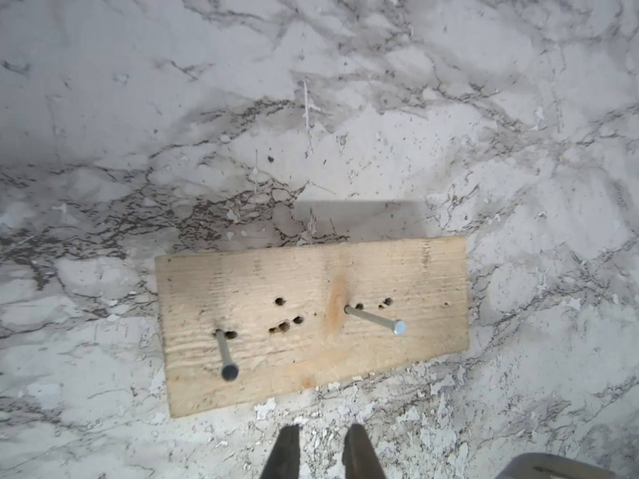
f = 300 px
How long is the pale wooden board, measured along its longest visible side? (Unit: mm) Reply in plain English. It's 197 millimeters long.
Would the pale wooden board go between two walls 200 millimeters apart? yep
please estimate depth for the nail located at [348, 309]
(Unit: mm) Reply in plain English. Looks like 181 millimeters.
Tell me the distance from the camera to the pale wooden board. (Unit: mm) Reply in plain English. Somewhere near 158 millimeters.
